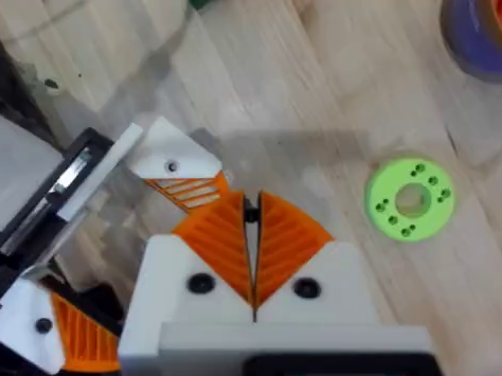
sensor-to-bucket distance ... 34 centimetres
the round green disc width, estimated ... 9 centimetres
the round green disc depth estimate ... 40 centimetres
